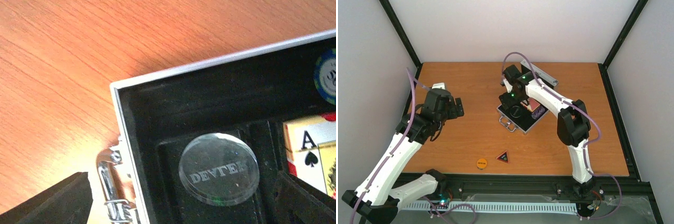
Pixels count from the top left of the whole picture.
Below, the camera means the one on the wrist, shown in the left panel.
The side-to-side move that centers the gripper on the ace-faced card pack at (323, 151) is 10.3 cm right.
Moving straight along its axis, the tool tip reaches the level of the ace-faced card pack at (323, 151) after 6.1 cm.
